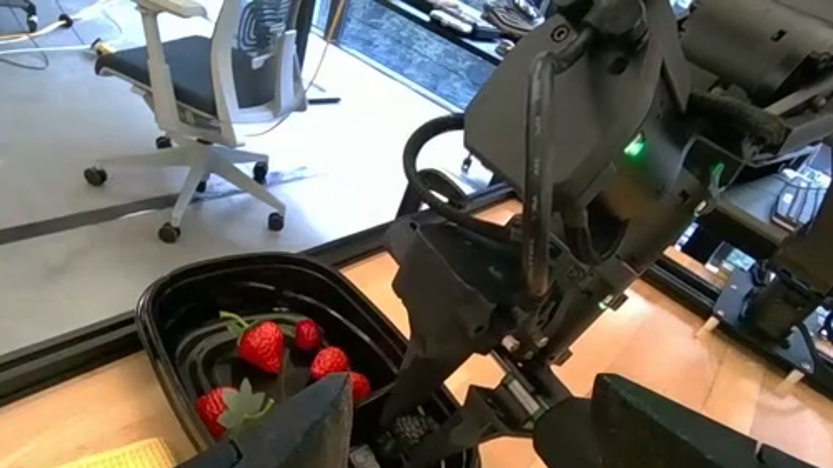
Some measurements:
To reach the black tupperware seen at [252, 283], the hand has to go left.
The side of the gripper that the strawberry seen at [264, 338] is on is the left.
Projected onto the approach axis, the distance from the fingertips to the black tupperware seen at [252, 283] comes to twenty-seven centimetres.
